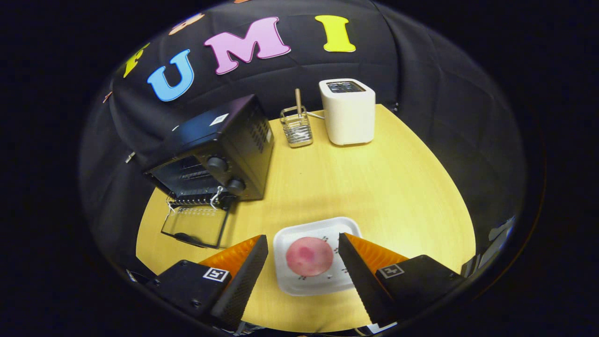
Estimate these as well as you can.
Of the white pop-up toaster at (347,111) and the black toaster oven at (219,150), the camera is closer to the black toaster oven.
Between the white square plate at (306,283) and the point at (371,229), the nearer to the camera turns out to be the white square plate at (306,283).
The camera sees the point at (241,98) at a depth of thirty-three centimetres.
